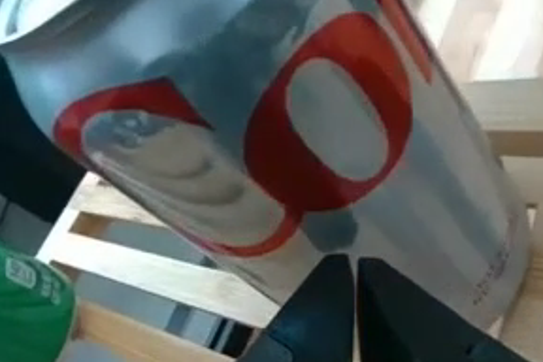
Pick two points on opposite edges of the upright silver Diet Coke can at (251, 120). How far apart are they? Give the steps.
Real size ≈ 5.8 cm
Edge pixels: (132, 200), (412, 14)
Size in the image = √((412 − 132)² + (200 − 14)²) = 336 px
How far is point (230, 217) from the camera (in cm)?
10.4
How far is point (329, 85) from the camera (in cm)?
9.3
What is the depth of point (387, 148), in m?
0.105
